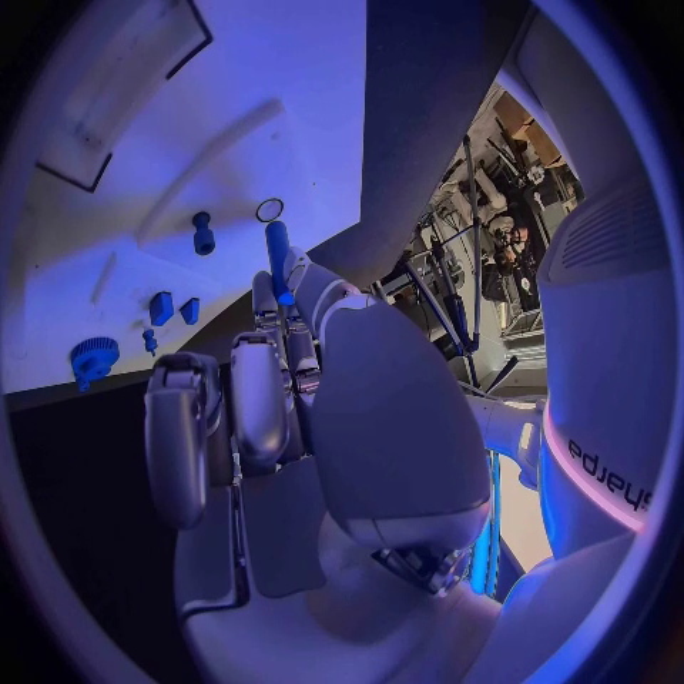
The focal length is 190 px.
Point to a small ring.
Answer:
(270, 210)

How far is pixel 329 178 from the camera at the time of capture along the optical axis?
13.6cm

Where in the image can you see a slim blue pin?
(277, 257)

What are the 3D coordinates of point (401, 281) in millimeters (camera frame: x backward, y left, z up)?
(-1230, -437, 323)

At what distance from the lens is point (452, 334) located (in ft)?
1.88

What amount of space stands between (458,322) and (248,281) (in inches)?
24.89

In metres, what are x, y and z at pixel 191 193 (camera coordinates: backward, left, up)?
(-0.077, 0.082, 0.067)

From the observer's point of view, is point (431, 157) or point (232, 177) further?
point (431, 157)

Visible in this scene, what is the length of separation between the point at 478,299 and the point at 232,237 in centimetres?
66.0

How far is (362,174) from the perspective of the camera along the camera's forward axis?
0.497 ft

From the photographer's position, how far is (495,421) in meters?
0.31

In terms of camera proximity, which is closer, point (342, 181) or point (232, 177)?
point (232, 177)

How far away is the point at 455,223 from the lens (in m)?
2.18

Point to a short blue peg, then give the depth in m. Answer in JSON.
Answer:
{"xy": [204, 235], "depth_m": 0.093}

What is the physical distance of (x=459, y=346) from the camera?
582 millimetres

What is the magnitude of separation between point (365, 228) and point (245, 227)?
17.7 centimetres

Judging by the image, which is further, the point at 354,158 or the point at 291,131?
the point at 354,158

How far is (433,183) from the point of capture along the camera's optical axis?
206 millimetres

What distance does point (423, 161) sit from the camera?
0.530 ft

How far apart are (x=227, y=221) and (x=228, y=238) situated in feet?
0.06
